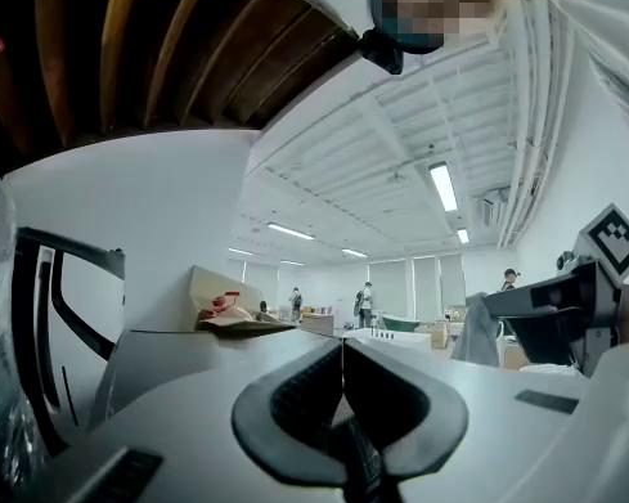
| point x=197, y=117 distance from viewpoint (cm) | 125 |
| larger camera distance point x=317, y=203 or point x=486, y=134 | point x=317, y=203 |
| depth to point x=323, y=269 (cm) | 618 |
| which farther point x=428, y=184 or point x=342, y=324 | point x=342, y=324 |
